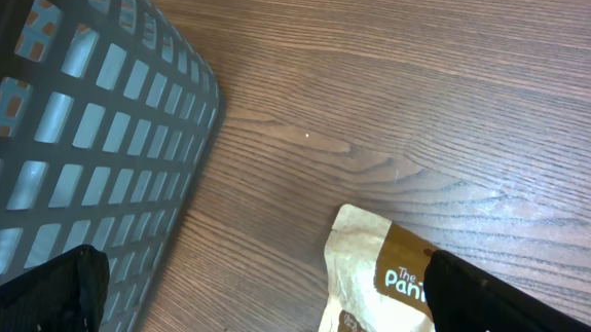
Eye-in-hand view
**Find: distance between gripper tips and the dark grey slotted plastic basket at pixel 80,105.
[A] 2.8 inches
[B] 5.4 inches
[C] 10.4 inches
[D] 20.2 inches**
B

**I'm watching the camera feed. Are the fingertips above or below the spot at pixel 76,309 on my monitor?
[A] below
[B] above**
B

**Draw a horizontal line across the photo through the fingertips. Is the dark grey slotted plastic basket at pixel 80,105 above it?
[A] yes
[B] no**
A

